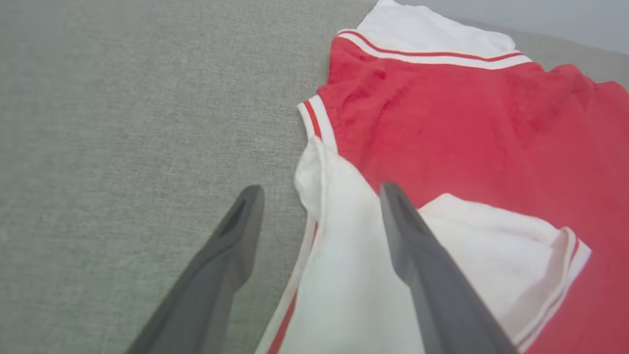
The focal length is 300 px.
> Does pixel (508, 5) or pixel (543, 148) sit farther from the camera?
pixel (508, 5)
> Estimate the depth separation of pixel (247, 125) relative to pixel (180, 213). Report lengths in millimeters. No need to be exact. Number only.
32
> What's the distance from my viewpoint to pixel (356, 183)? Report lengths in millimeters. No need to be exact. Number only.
158
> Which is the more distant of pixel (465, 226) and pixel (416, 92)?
pixel (416, 92)
